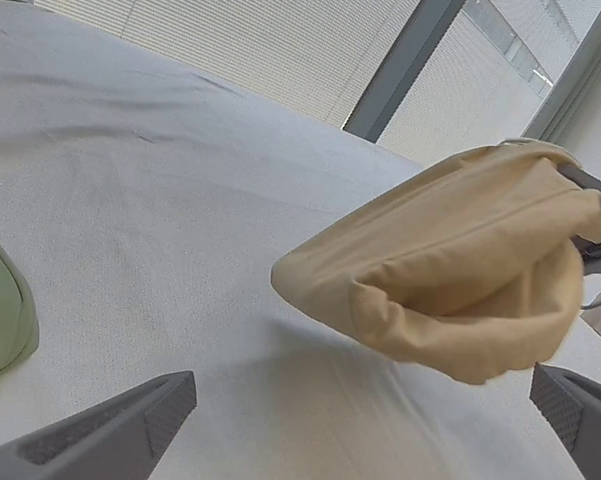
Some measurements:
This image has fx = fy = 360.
### which is nearer, pixel (254, 207) or pixel (579, 335)
pixel (254, 207)

### how far away is pixel (423, 392) from the camera in this shot
Measure in centimetres.
37.0 cm

### Estimate the camera's range to pixel (394, 81). Measure in centimetres.
133.1 cm

### From where the camera stands, is pixel (47, 35) or pixel (202, 439) closer?
pixel (202, 439)

### Tell me the distance between the camera and pixel (368, 48). Measure in centimetres.
131.9 cm

